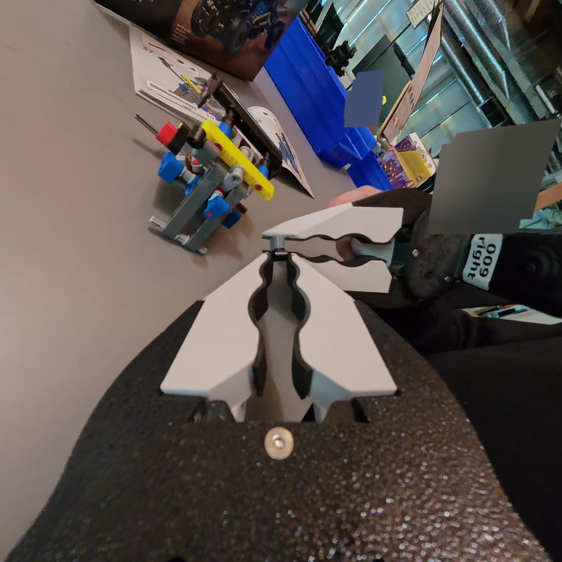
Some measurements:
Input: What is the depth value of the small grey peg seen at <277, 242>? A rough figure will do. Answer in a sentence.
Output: The camera is 15 cm from the small grey peg seen at <277, 242>.
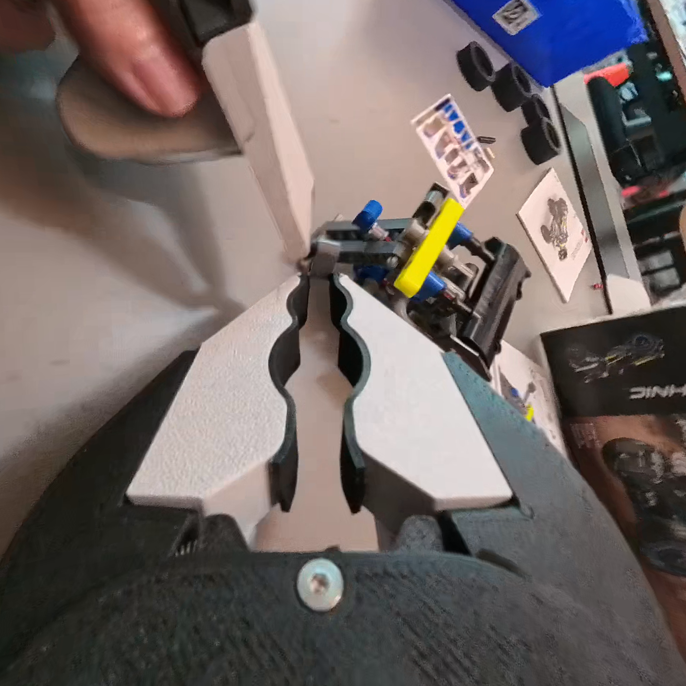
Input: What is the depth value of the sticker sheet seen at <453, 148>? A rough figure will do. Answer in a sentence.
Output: The camera is 32 cm from the sticker sheet seen at <453, 148>.
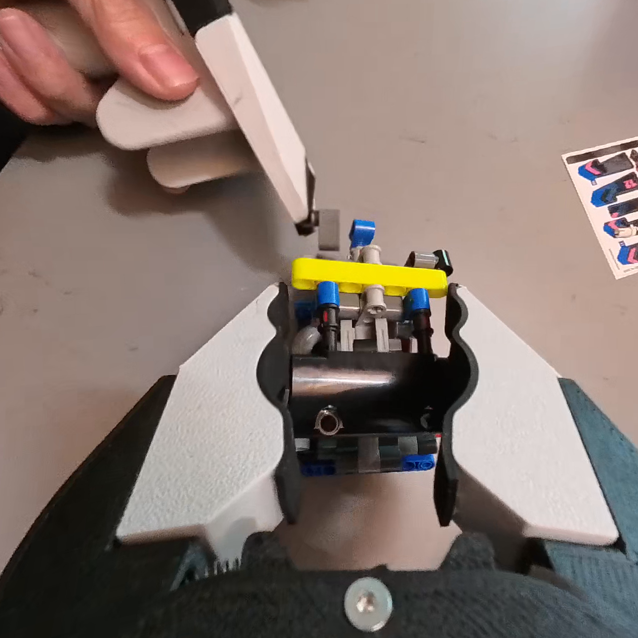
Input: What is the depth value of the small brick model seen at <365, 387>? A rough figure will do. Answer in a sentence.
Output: The camera is 12 cm from the small brick model seen at <365, 387>.
